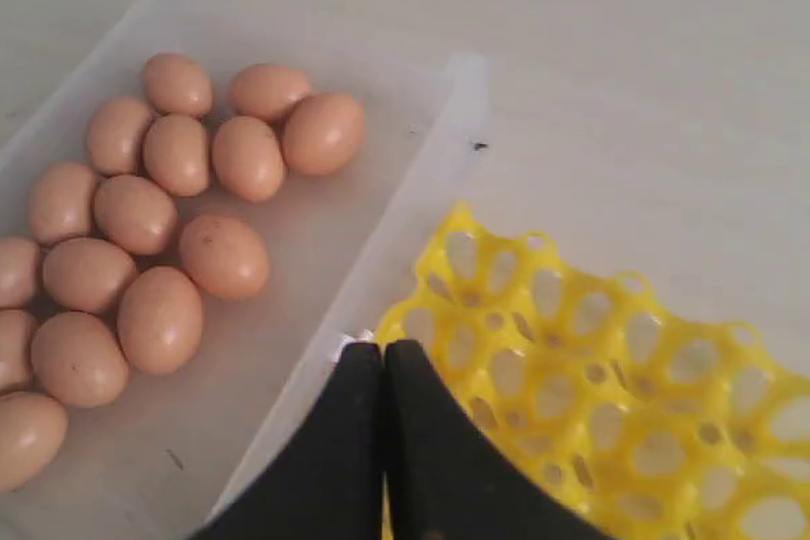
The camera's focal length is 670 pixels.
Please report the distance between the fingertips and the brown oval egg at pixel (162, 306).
24.8 centimetres in a straight line.
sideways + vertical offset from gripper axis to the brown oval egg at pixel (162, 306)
Go 10.6 centimetres left and 9.4 centimetres down.
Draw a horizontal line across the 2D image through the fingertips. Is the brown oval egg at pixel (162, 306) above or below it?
In the 2D image, the brown oval egg at pixel (162, 306) is above the fingertips.
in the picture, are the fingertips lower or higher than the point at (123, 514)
The fingertips are higher in the picture.
